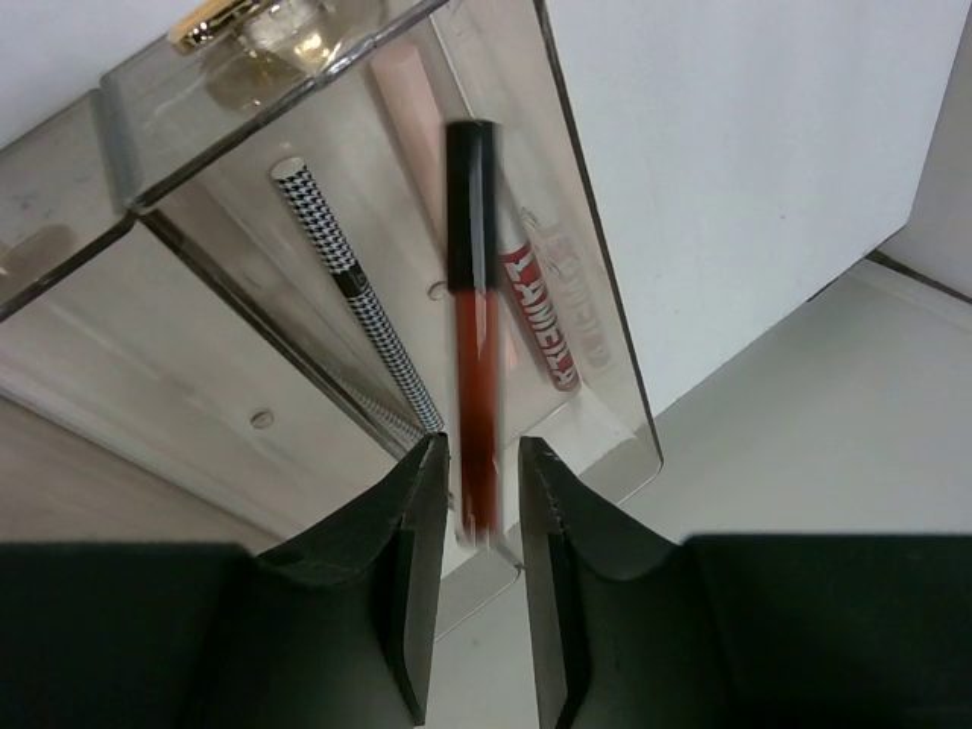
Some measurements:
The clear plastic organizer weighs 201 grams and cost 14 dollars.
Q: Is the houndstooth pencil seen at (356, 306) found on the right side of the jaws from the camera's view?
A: no
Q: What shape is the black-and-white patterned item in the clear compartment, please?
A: Long, thin and straight
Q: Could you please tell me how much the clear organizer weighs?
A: 201 grams
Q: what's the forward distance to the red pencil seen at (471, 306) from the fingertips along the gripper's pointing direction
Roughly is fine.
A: 1cm
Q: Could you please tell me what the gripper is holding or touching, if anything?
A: It seems to be holding a blurry, slender object that is black at one end and reddish-orange along the rest.
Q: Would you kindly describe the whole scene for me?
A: A dark two-fingered gripper is positioned over a clear plastic organizer with several compartments. Slim items lie inside the organizer, and a gold-coloured object can be seen near the top. Plain white and grey surfaces surround it.
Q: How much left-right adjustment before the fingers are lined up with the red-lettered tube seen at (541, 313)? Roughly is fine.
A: right by 2cm
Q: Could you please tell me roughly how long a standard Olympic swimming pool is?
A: A standard Olympic swimming pool is 50 metres long.
